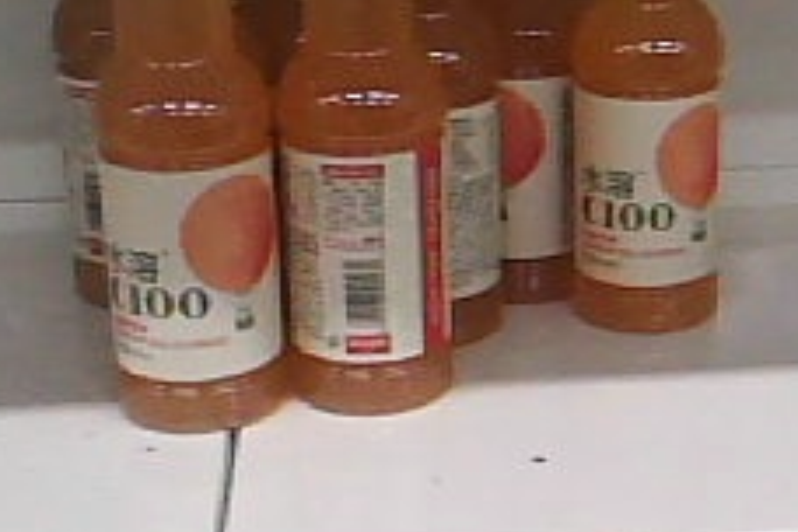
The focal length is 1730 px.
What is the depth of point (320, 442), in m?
0.650
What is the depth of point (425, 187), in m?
0.646
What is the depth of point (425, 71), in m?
0.640
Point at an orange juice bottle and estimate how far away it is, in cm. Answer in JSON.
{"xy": [365, 99], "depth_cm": 62.9}
